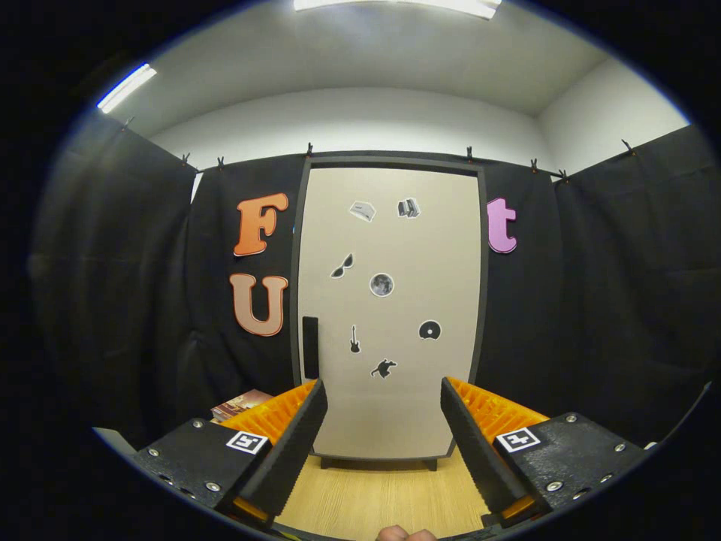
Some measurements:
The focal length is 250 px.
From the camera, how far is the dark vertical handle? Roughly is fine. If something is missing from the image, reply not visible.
About 428mm

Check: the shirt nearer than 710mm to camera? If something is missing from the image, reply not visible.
not visible

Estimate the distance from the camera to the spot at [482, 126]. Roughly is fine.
About 1261mm

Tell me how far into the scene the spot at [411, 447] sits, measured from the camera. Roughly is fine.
About 416mm

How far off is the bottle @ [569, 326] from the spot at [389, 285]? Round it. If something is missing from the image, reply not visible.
not visible

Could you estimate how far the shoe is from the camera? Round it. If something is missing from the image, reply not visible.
not visible

